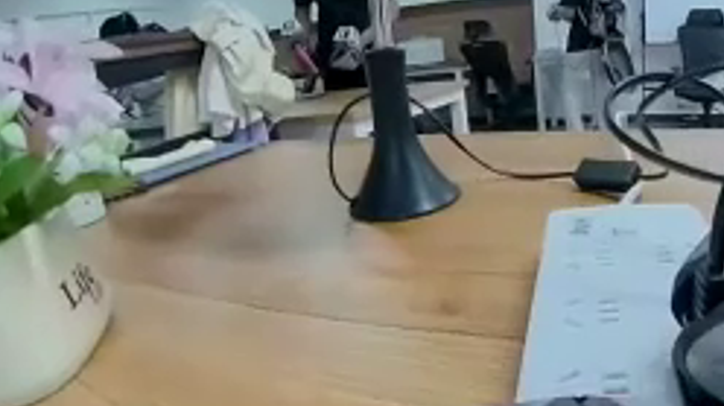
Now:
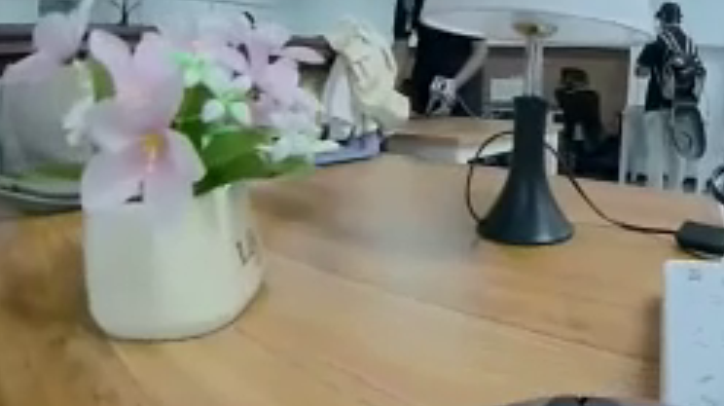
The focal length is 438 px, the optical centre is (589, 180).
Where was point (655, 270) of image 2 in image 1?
[539, 226]
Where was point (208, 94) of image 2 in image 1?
out of view
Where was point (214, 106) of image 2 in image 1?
out of view
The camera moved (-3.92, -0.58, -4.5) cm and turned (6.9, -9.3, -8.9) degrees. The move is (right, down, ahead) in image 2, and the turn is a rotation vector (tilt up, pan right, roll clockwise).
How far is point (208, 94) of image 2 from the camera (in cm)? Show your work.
Same point in image 1: out of view, so can't triangulate
Depth by eye: about 17.1 cm
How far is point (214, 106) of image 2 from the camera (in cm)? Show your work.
Same point in image 1: out of view, so can't triangulate
Depth by eye: about 17.3 cm
